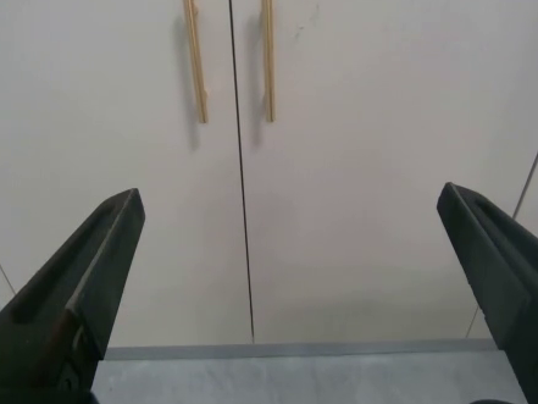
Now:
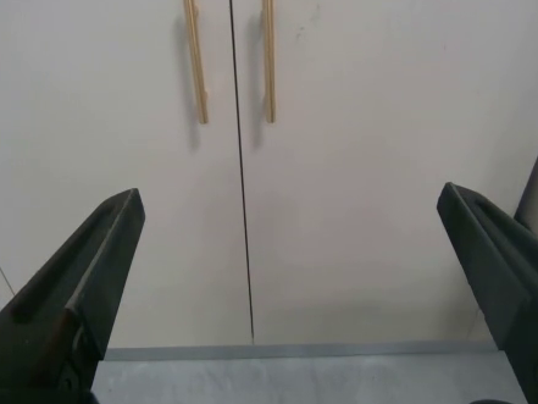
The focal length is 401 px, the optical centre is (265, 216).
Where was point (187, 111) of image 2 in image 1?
[186, 111]
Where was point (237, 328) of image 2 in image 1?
[237, 328]
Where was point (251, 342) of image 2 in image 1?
[252, 341]
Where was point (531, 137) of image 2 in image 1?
[529, 138]
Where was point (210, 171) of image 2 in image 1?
[210, 171]
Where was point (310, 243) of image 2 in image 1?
[310, 243]
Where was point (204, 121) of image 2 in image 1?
[203, 121]
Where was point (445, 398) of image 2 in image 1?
[446, 398]
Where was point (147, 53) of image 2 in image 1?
[146, 53]
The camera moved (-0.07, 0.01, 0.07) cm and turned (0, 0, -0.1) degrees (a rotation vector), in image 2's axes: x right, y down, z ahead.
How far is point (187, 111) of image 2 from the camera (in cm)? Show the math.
In image 1: (186, 111)
Lens distortion: small
Corrected for the turn = (186, 111) rotated by (0, 0, 0.1) degrees = (186, 111)
Shift in x = 186 - 187 = -1 px, too small to triangulate
Estimated depth: about 46.4 cm
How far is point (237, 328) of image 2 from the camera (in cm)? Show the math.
In image 1: (237, 328)
Lens distortion: small
Corrected for the turn = (237, 328) rotated by (0, 0, 0.1) degrees = (237, 328)
Shift in x = 237 - 237 = 0 px, too small to triangulate
Estimated depth: about 68.6 cm
